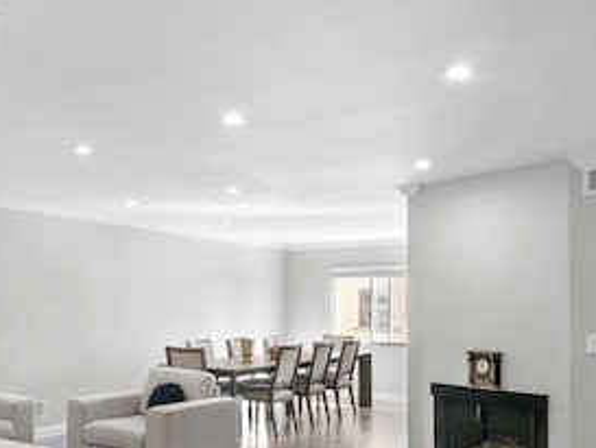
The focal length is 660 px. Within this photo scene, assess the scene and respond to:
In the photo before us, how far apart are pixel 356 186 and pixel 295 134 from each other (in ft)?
5.99

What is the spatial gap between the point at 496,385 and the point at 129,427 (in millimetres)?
2849

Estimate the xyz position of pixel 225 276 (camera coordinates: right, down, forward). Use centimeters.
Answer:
(-110, 80, 978)

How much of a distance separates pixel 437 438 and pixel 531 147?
2271 mm

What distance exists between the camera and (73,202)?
6579 millimetres

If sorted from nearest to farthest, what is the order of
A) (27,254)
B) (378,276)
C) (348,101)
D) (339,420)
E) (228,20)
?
(228,20) < (348,101) < (27,254) < (339,420) < (378,276)

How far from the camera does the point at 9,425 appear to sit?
5.17 meters

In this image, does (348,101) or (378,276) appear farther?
(378,276)

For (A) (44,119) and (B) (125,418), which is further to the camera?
(B) (125,418)

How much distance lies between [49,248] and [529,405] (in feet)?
16.3

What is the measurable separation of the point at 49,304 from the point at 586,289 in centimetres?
515

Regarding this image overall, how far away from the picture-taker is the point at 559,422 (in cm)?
472

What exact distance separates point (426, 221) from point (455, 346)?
1.06 meters

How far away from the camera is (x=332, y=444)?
259 inches

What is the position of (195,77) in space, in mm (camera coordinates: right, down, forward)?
(-495, -675, 3189)

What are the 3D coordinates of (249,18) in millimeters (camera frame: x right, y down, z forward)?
(-192, -756, 2590)

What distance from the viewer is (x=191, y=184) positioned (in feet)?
19.0

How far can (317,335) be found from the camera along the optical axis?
10.8 m

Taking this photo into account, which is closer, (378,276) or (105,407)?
(105,407)

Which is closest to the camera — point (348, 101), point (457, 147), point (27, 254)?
point (348, 101)

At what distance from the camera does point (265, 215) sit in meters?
7.63

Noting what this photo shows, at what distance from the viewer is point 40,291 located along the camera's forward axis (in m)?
6.80

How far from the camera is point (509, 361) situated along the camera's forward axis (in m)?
5.02
